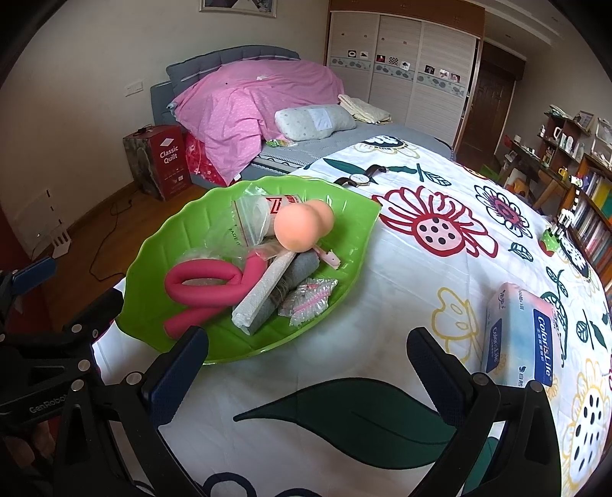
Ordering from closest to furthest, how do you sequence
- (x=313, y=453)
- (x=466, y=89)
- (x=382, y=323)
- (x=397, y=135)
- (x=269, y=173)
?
(x=313, y=453) → (x=382, y=323) → (x=269, y=173) → (x=397, y=135) → (x=466, y=89)

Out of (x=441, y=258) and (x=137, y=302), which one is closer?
(x=137, y=302)

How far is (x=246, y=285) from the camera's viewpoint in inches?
6.20

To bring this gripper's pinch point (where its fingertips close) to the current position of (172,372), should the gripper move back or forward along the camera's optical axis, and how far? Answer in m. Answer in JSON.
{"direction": "back", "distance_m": 0.059}

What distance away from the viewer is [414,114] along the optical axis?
2.732 m

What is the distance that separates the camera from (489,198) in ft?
1.172

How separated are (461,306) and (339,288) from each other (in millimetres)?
134

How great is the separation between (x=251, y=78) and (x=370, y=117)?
1196 mm

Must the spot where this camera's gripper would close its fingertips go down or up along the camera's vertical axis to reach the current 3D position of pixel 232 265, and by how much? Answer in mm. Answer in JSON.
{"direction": "up", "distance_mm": 32}

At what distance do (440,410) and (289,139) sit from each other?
1.478m

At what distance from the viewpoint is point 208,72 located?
1.402 metres

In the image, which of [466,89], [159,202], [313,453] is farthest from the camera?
[466,89]

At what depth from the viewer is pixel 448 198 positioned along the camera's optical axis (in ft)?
1.081

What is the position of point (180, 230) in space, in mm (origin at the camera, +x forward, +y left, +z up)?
(209, 125, 29)

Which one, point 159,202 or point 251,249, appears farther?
point 159,202

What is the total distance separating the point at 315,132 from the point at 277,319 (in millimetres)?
1470

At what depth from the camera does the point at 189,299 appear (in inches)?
5.81

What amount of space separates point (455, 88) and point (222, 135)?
10.467 ft

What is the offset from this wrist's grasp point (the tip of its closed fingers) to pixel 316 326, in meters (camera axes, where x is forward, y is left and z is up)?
(0.056, -0.007, -0.017)

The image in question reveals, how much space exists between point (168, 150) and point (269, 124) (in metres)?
0.759

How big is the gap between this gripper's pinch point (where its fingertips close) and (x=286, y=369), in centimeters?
5.7

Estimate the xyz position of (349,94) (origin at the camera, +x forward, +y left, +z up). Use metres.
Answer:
(3.064, -0.680, 2.645)

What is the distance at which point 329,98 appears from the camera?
1758 mm

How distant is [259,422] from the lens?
0.433ft

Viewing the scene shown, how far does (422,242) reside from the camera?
0.845 ft

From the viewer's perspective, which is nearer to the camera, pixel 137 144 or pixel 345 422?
pixel 345 422

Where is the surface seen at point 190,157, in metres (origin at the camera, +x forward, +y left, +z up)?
(1.462, 0.849, 0.746)
